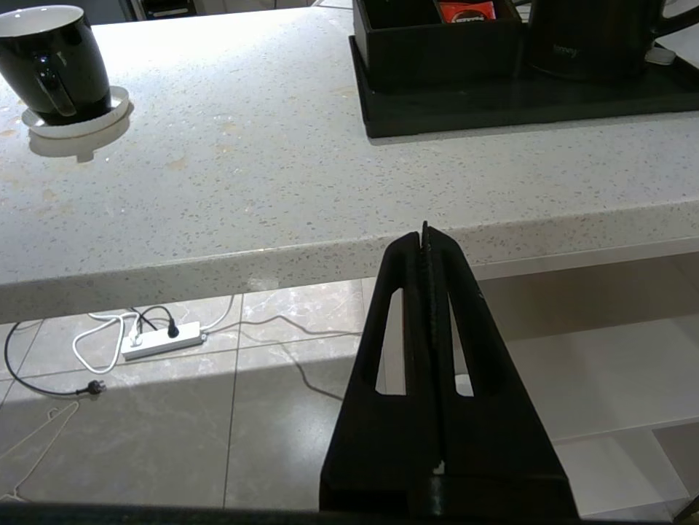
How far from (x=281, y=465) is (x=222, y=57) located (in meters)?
0.923

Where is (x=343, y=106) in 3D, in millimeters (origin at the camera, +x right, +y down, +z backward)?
(-7, -155, -476)

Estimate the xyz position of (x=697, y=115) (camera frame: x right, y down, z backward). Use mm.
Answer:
(323, -137, -417)

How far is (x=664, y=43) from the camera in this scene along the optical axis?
0.543 meters

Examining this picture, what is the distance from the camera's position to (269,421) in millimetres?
1223

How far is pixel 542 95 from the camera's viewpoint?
0.453m

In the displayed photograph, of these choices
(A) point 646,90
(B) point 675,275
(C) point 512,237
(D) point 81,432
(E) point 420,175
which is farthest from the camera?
(D) point 81,432

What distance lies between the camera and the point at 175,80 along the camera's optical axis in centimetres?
55.0

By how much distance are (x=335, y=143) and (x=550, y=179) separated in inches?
7.41

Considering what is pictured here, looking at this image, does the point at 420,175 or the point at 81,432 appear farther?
the point at 81,432

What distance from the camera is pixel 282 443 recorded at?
1.180m

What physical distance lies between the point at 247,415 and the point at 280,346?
220 mm

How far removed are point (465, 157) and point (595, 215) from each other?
4.55 inches

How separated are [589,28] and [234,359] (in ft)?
3.883

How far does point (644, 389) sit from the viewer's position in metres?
0.671

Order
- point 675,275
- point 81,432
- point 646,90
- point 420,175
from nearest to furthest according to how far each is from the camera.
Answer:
point 420,175
point 646,90
point 675,275
point 81,432

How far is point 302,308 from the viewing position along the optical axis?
1.476 metres

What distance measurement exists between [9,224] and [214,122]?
0.192 meters

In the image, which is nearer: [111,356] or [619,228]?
[619,228]

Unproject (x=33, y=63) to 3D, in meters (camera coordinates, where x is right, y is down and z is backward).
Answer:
(-0.279, -0.175, -0.437)

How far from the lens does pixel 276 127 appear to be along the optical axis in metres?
0.457

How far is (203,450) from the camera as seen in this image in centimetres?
118.5

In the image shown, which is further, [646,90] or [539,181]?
[646,90]
